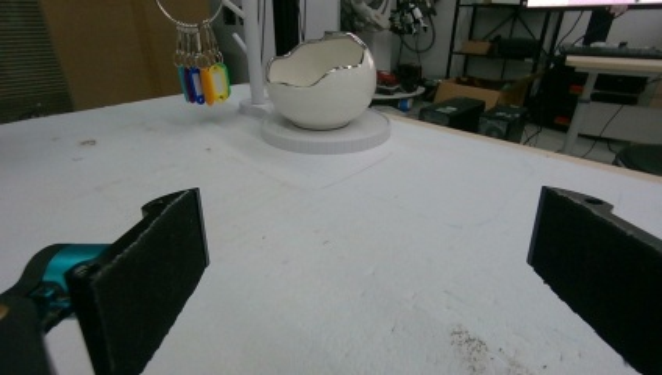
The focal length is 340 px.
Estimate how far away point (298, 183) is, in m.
0.32
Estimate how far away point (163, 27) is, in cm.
185.5
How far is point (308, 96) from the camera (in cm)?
36.6
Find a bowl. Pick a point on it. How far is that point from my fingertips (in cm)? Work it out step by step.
Where the fingertips would meet: at (357, 206), depth ≈ 11.2 cm
Bowl: at (339, 94), depth ≈ 36.7 cm
Forward = object depth − fingertip depth = 36.7 − 11.2 = 25.5 cm
Right of the fingertips ≈ 0.1 cm
Down from the fingertips ≈ -10.6 cm
Straight-line distance = √(forward² + right² + down²) = √(25.5² + 0.1² + (-10.6)²) = 27.6 cm
